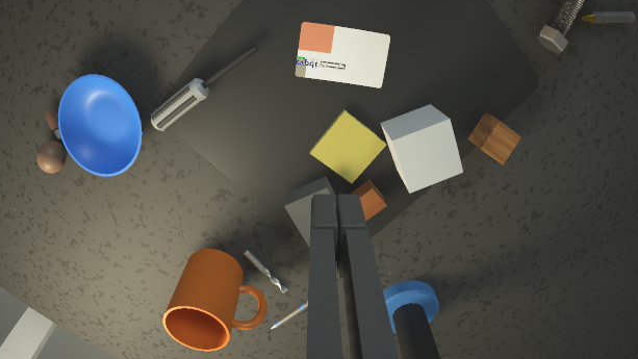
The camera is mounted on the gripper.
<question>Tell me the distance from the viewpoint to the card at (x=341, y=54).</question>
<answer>31.6 cm</answer>
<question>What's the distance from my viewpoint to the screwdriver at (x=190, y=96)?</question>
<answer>30.8 cm</answer>
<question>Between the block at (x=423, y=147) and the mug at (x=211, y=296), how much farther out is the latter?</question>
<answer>4.7 cm</answer>
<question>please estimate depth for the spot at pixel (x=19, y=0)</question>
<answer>26.6 cm</answer>
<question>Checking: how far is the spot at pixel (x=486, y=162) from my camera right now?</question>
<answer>36.9 cm</answer>
